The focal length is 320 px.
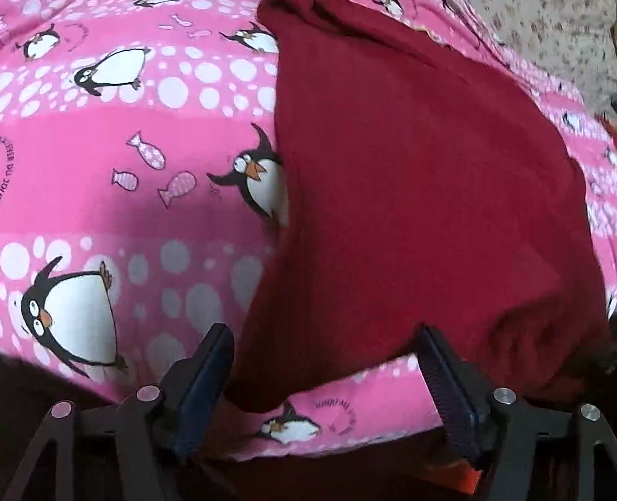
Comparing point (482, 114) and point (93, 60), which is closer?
point (93, 60)

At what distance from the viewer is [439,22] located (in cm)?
40.6

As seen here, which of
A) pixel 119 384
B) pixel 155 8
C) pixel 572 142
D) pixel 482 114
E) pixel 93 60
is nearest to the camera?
pixel 119 384

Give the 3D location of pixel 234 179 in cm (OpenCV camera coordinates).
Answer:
(-3.7, -3.5, 15.6)

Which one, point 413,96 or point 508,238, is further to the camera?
point 413,96

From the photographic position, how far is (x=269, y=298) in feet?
0.428

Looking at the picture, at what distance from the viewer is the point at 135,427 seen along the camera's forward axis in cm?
5.9

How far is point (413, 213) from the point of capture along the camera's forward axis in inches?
6.56

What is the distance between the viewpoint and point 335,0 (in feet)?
0.760

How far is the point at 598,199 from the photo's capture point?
14.51 inches

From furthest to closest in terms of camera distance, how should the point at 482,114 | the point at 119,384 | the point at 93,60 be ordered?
the point at 482,114 → the point at 93,60 → the point at 119,384

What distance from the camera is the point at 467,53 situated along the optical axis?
1.397ft

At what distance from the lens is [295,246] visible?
5.47 inches

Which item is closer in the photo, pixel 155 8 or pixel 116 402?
pixel 116 402

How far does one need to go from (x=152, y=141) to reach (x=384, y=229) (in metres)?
0.127

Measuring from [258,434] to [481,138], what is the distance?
0.871ft

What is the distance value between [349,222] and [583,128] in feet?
2.332

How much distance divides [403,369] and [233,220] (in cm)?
12.4

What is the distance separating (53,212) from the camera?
0.114 meters

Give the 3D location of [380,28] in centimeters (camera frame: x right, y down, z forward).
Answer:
(6.5, -20.8, 24.4)

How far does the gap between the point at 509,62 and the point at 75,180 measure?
0.684 metres

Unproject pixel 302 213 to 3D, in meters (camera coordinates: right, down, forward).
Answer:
(-0.003, -0.017, 0.145)

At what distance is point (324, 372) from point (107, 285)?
0.335 ft
